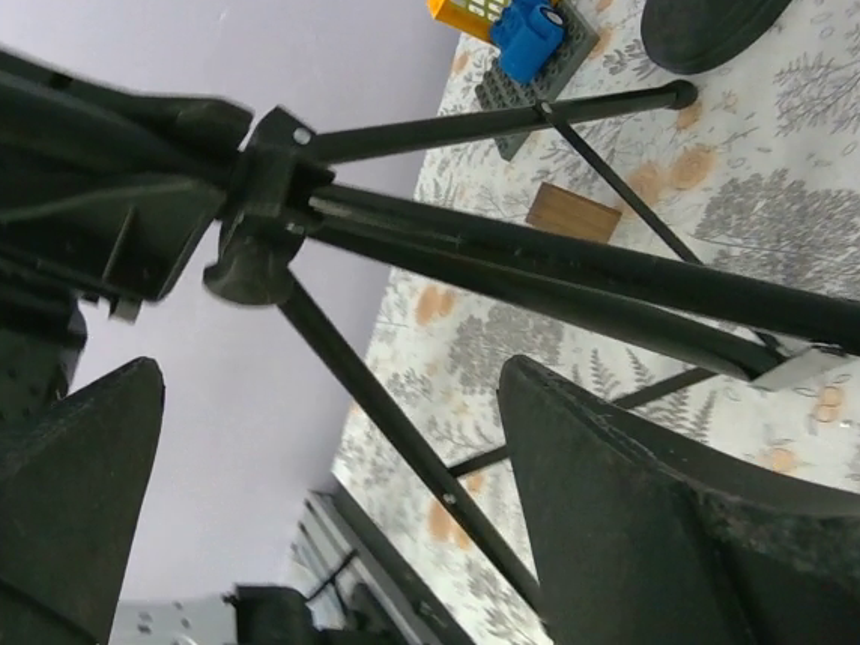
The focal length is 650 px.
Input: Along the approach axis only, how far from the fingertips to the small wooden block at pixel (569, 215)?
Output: 24 centimeters ahead.
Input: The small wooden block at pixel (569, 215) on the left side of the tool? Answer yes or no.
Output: No.
